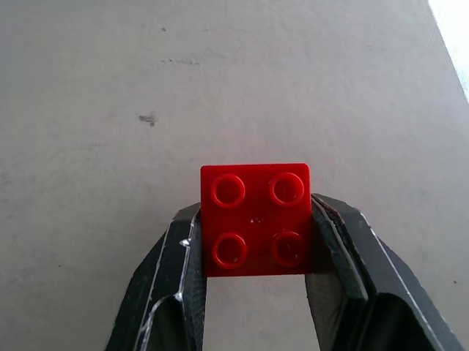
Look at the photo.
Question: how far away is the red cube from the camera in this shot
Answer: 3.1 inches.

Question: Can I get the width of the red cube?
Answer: 1.2 inches.

